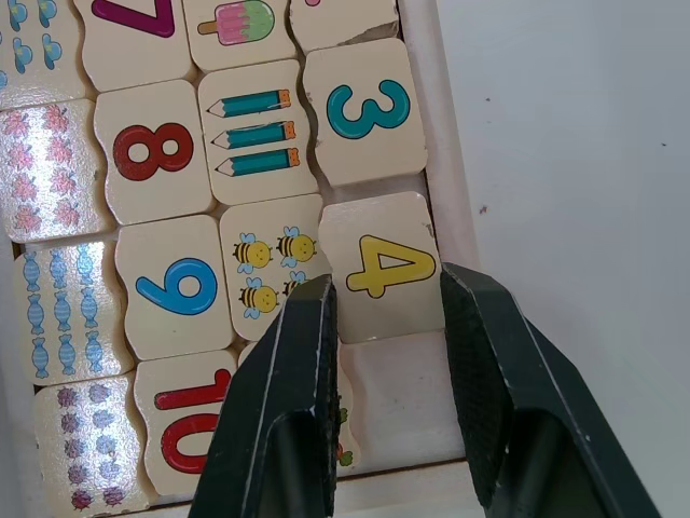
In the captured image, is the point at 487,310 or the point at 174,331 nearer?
the point at 487,310

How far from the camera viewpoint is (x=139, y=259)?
109 mm

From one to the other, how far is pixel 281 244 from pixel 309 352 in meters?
0.04

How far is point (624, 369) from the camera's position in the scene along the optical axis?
10.9cm

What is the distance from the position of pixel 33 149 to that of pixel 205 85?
1.91 inches

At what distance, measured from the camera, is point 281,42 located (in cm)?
10.7

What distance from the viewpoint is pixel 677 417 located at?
0.11 meters

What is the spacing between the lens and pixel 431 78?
0.11 meters

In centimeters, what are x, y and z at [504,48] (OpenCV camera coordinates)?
(4.2, -5.5, 10.7)

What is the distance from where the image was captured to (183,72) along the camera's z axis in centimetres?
10.8

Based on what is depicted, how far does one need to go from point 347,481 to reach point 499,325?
0.07 m

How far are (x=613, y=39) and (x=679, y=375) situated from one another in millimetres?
89

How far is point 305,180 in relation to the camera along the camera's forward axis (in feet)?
0.35

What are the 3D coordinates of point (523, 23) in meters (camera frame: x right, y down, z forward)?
(0.047, -0.061, 0.107)

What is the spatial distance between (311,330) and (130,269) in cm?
6.2

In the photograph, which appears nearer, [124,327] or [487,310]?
[487,310]

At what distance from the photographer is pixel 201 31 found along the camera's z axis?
0.11m

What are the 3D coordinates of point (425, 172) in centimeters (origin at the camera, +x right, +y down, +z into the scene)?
(2.1, -2.2, 10.8)

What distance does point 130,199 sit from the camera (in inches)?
4.29

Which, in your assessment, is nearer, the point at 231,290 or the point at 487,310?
the point at 487,310

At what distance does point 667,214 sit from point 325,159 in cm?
9.0
